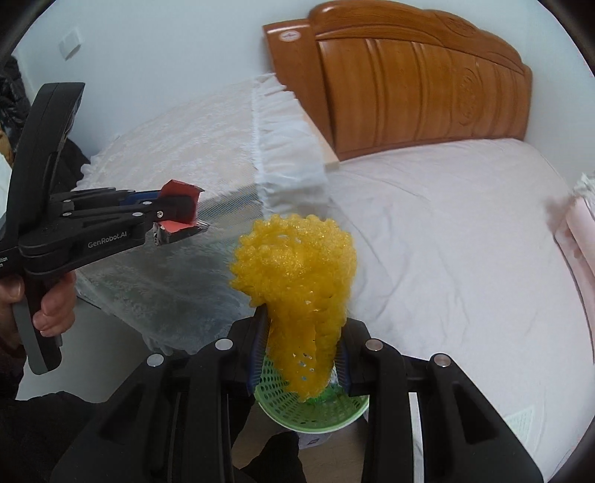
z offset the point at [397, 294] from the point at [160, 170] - 12.2 centimetres
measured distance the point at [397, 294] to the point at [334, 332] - 46.2 centimetres
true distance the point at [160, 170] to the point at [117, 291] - 29.6 centimetres
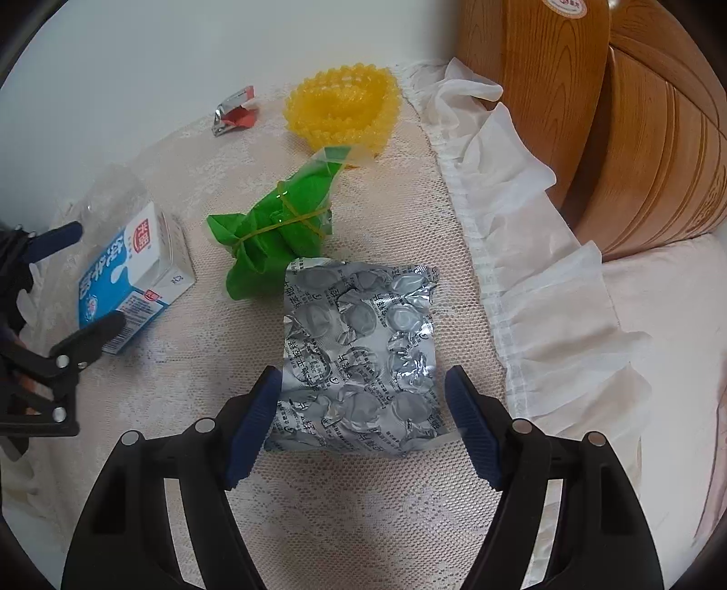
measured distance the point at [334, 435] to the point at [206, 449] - 5.9 centimetres
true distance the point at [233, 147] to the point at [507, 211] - 23.8 centimetres
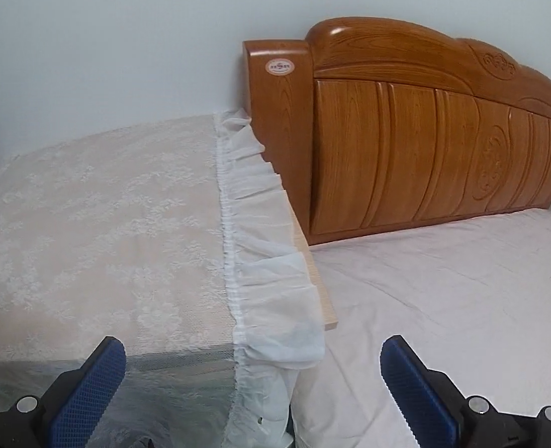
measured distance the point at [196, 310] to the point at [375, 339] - 46.3 centimetres
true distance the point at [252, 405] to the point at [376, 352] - 36.9 centimetres
